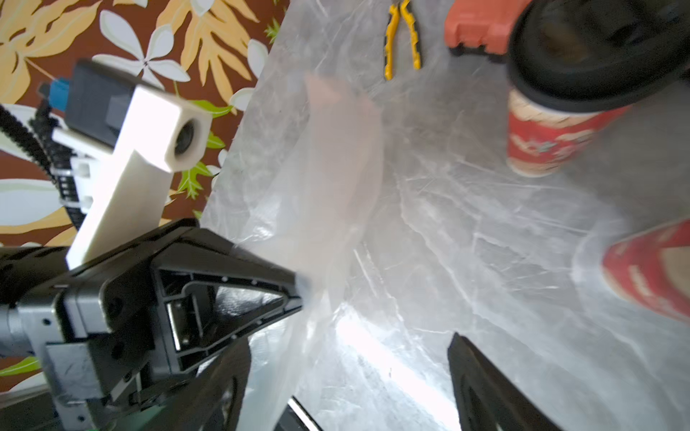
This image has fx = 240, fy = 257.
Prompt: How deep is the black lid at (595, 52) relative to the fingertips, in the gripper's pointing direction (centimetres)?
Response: 9.1 centimetres

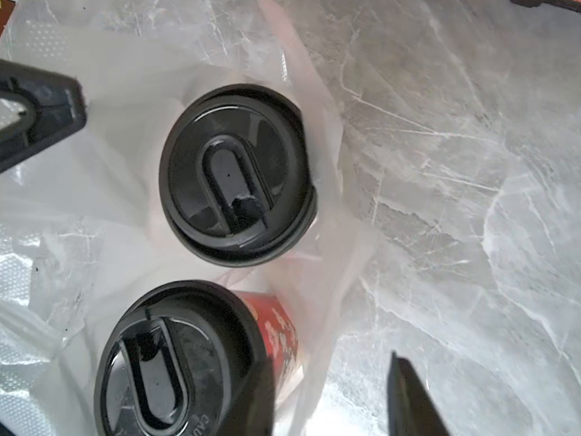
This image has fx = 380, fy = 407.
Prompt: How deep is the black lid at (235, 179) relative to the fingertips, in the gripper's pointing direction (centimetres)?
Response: 10.8 centimetres

